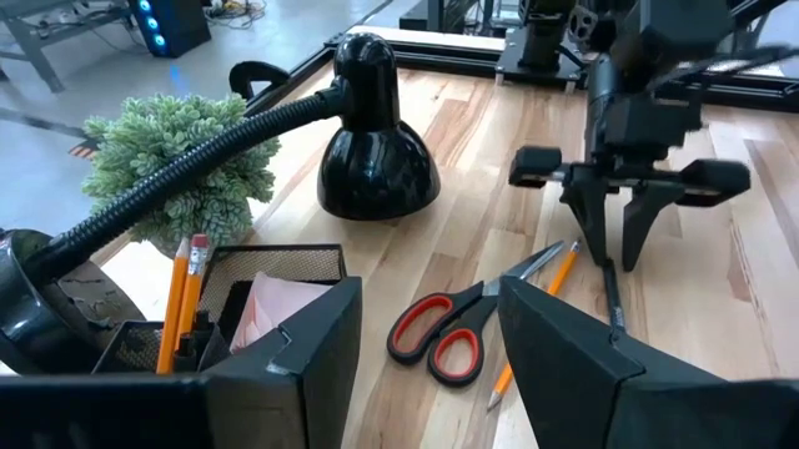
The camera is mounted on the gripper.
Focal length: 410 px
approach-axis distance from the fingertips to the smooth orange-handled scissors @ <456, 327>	18 centimeters
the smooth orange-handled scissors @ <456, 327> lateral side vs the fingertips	right
